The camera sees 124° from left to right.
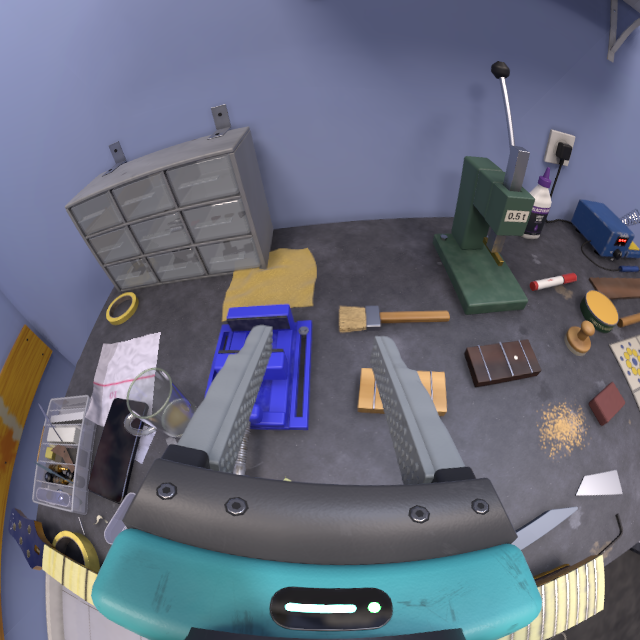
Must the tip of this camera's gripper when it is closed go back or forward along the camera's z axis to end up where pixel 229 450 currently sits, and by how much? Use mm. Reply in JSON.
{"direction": "back", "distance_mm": 85}

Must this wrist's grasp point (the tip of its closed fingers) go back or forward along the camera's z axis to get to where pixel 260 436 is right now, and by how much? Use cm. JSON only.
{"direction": "forward", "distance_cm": 17.9}

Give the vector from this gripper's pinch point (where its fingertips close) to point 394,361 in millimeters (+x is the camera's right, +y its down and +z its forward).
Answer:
(34, 6, -32)

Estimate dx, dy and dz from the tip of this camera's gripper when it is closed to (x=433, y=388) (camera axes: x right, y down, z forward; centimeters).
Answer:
(14.1, 7.2, 17.8)

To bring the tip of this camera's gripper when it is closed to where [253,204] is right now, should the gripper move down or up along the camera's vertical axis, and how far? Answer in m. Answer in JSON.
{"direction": "up", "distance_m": 0.209}

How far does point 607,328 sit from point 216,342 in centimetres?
68.6

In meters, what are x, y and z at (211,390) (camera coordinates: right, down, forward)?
(-0.039, 0.026, 0.101)

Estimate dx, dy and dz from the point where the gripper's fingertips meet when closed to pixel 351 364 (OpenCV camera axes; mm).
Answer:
(42, 47, 233)

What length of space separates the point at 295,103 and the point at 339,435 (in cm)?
54.4

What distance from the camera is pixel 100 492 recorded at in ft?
0.941

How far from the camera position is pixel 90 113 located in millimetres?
375

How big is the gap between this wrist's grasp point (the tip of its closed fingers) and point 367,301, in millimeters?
314

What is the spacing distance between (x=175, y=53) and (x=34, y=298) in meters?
1.031

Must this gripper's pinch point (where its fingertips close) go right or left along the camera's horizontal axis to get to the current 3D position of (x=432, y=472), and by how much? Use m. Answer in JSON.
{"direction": "right", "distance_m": 0.031}

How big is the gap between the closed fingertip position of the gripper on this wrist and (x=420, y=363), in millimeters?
264

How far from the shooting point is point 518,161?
0.931ft

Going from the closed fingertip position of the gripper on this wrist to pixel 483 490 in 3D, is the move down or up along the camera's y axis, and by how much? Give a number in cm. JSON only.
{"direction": "down", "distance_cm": 2.6}

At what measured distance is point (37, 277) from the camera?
0.693m

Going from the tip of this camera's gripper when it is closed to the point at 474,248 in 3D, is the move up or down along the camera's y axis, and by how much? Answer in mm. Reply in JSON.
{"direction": "up", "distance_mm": 145}

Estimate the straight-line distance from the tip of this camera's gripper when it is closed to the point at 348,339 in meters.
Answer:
0.263
